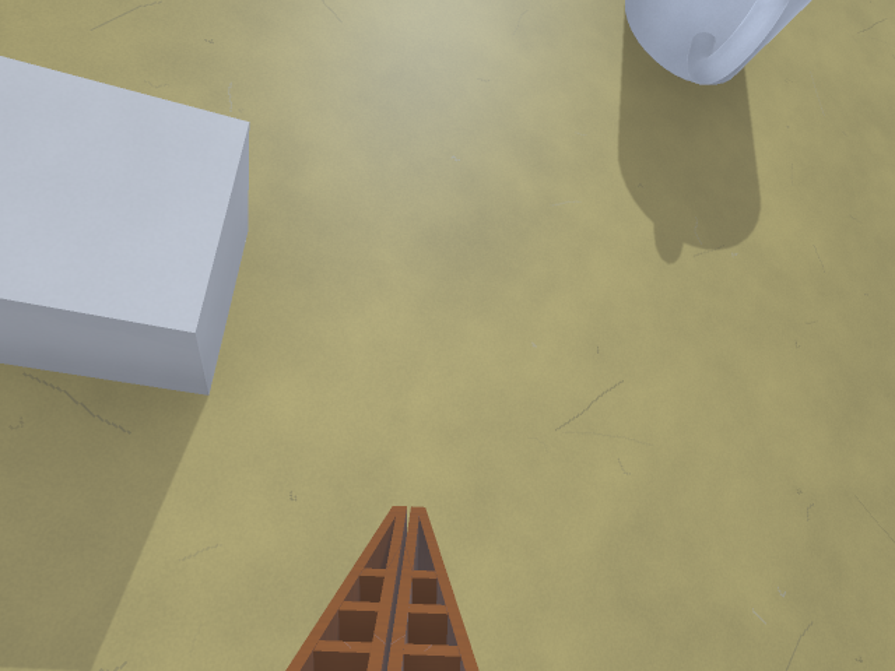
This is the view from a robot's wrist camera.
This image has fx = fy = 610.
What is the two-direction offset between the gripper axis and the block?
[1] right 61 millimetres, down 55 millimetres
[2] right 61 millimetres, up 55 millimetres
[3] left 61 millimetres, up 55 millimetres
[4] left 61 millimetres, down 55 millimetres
3
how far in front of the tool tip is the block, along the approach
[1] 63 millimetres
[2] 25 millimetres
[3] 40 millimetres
2
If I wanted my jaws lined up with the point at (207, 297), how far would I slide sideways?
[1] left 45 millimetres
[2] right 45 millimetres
1
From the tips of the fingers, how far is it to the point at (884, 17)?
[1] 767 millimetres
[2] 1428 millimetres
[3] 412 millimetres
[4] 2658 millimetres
3
